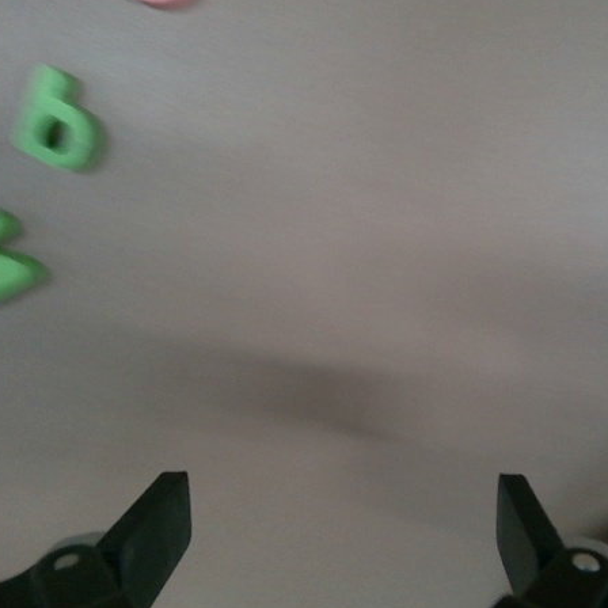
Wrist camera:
The distance from the fingertips to the small chunky green toy letter at x=56, y=132 is 171 millimeters.
